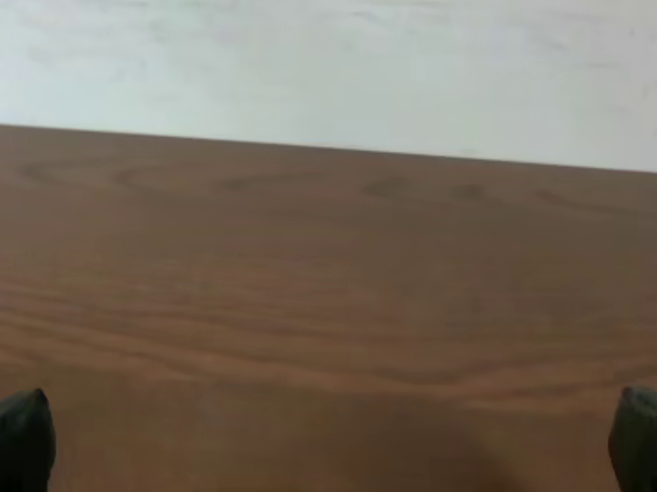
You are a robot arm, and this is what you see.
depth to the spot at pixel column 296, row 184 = 530 mm.
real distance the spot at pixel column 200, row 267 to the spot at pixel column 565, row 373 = 253 mm.
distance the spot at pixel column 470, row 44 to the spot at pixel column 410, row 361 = 331 mm.
